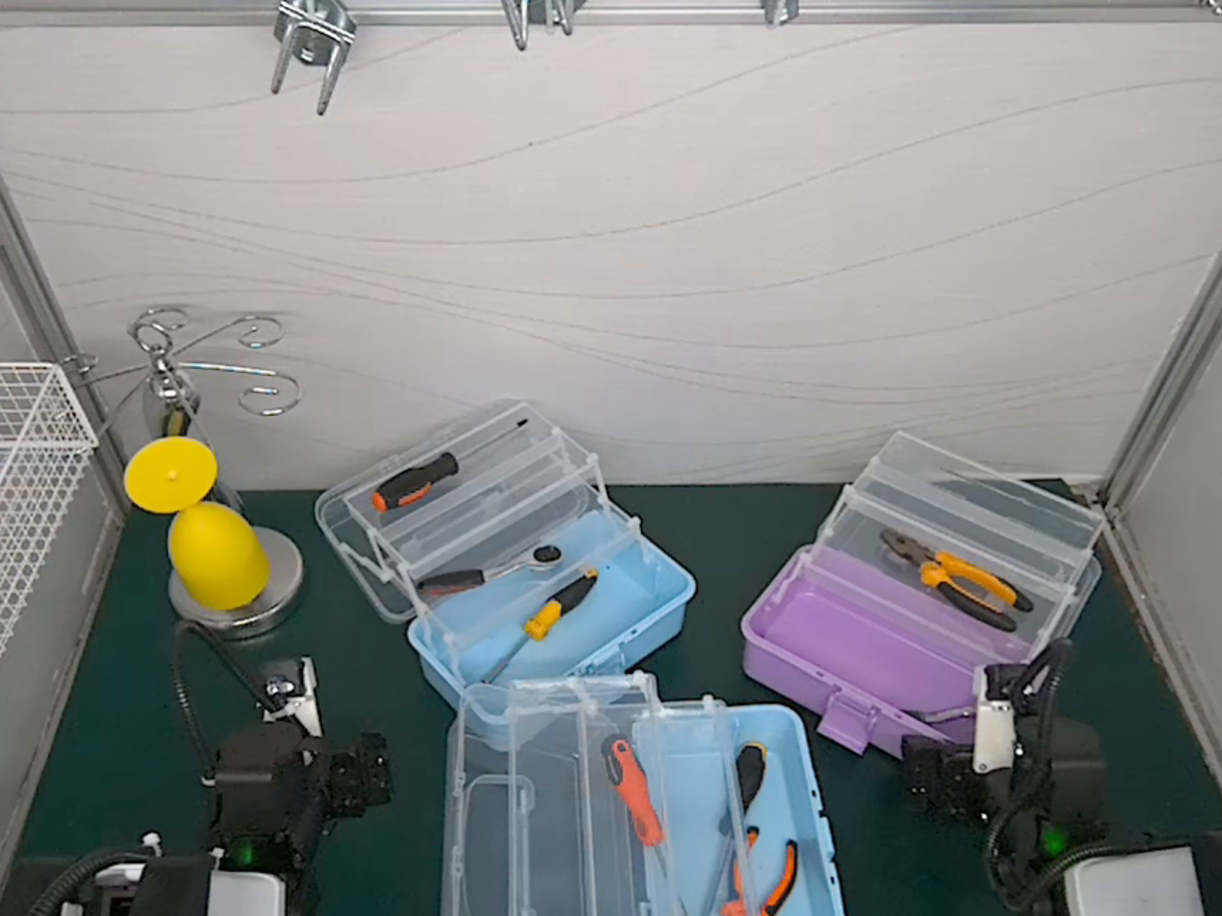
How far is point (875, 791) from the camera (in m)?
1.007
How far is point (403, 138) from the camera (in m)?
0.917
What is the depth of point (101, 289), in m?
1.047
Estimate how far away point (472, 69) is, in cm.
88.4
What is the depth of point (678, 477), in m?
1.214
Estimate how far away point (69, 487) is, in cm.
78.8
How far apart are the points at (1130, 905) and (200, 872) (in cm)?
54.7
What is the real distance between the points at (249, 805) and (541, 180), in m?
0.602
